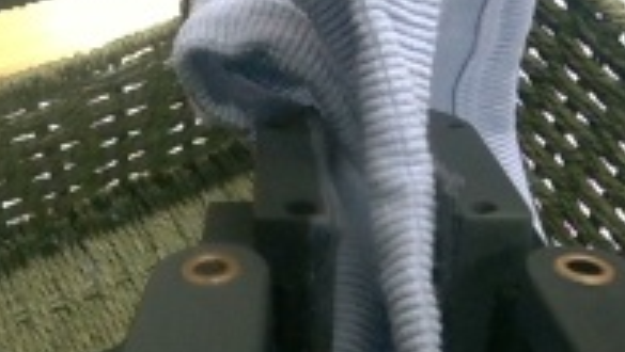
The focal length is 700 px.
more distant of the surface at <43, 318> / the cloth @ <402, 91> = the surface at <43, 318>
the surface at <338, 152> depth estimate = 11 cm
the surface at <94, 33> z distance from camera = 33 cm
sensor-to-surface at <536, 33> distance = 21 cm
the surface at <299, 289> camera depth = 9 cm
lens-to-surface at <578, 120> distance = 21 cm
